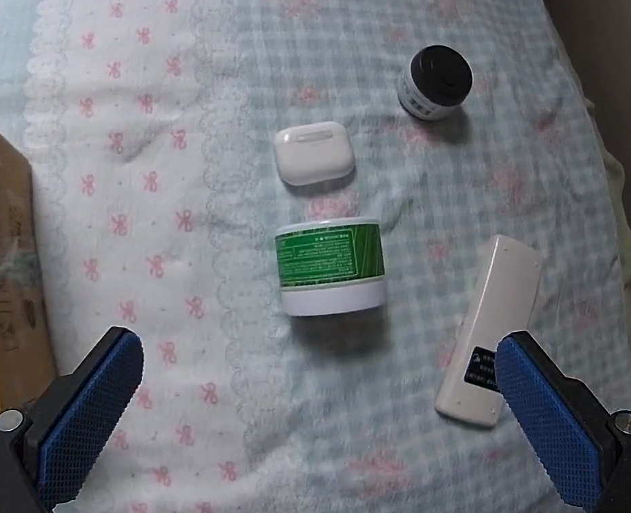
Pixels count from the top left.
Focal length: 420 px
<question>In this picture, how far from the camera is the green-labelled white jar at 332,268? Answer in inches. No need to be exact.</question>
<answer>Approximately 10 in.</answer>
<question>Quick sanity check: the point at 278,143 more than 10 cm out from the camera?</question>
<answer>Yes</answer>
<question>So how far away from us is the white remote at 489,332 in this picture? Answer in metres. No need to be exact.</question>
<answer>0.34 m.</answer>
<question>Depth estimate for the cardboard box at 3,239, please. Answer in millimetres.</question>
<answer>The camera is 205 mm from the cardboard box at 3,239.</answer>
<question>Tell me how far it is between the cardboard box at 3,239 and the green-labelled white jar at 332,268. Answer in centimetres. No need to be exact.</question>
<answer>roughly 21 cm</answer>
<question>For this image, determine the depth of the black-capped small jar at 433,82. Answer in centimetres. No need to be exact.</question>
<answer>32 cm from the camera.</answer>
